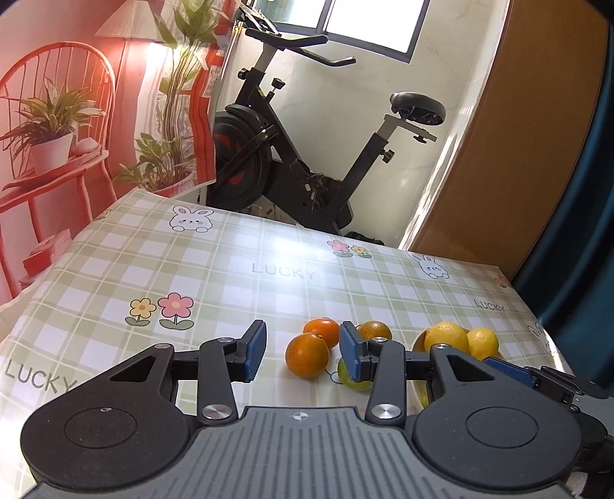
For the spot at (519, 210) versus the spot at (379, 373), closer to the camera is the spot at (379, 373).
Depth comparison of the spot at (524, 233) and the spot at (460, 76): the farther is the spot at (460, 76).
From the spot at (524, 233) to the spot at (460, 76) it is eighty-one centimetres.
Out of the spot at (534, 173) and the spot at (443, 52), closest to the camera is the spot at (534, 173).
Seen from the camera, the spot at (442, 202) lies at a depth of sixty-six centimetres.
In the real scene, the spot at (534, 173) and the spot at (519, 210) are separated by eleven centimetres, point to point.
